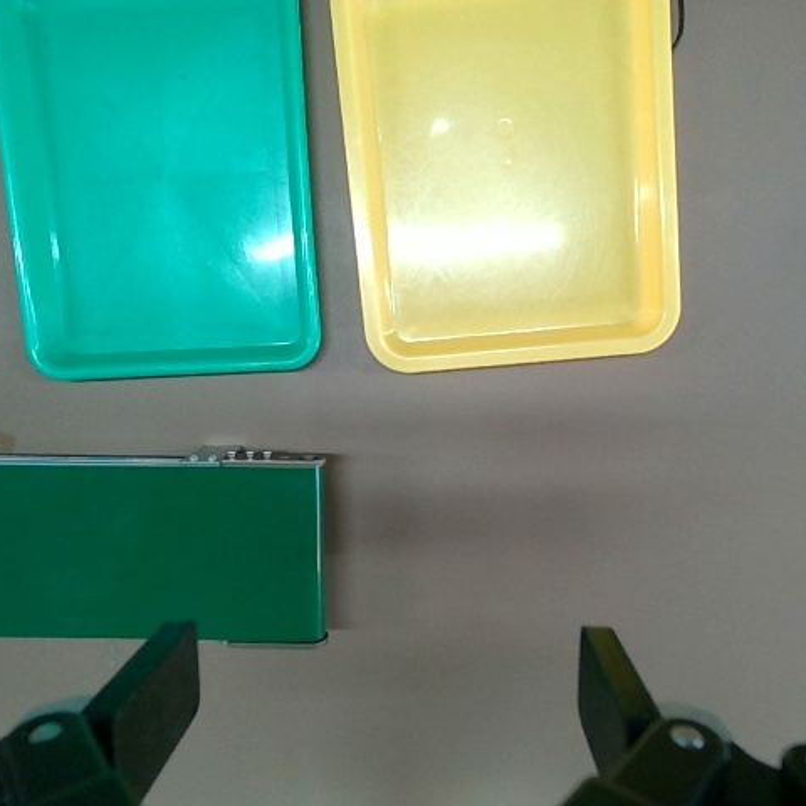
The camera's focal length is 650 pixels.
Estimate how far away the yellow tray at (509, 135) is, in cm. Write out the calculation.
True size ≈ 26.3 cm
Edges: (351, 186), (674, 174)
Size in pixels = √((674 - 351)² + (186 - 174)²) = 323 px
Depth = focal length · true size / size in pixels = 650 · 26.3 / 323 = 52.9 cm
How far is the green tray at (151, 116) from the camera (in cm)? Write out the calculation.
True size ≈ 25.0 cm
Edges: (7, 194), (307, 173)
Size in pixels = √((307 - 7)² + (194 - 173)²) = 301 px
Depth = focal length · true size / size in pixels = 650 · 25.0 / 301 = 54.0 cm
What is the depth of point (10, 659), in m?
0.614
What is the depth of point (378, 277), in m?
0.545
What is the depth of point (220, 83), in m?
0.542
